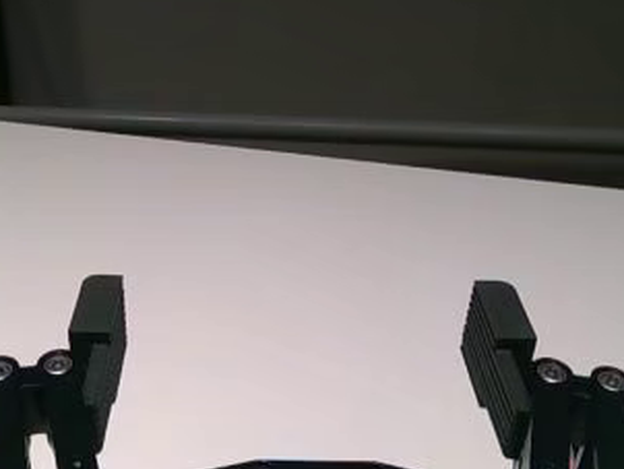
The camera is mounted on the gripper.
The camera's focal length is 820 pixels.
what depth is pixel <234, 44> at It's roughly 93.7 centimetres from the lens.
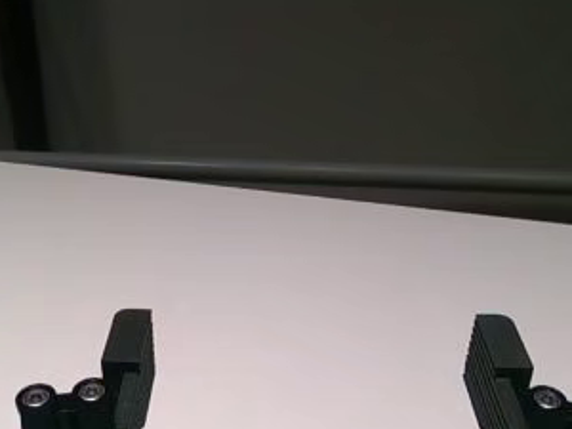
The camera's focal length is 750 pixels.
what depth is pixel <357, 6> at It's roughly 89.1 centimetres from the lens.
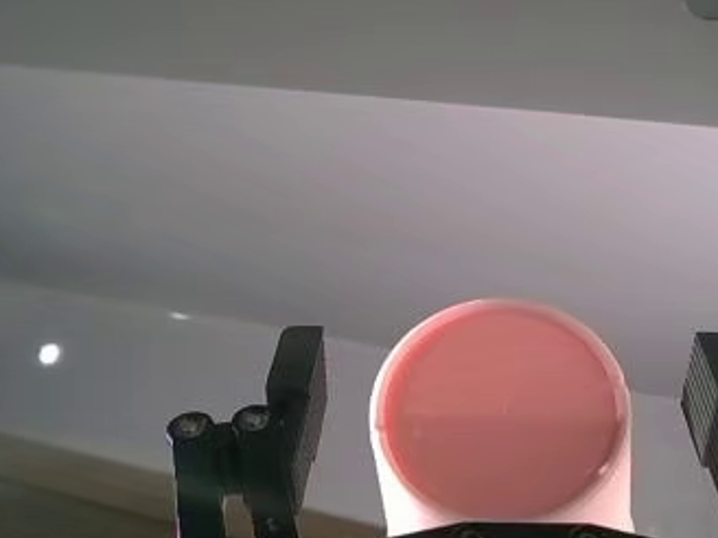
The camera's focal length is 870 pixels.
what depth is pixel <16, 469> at It's roughly 125.2 centimetres from the lens.
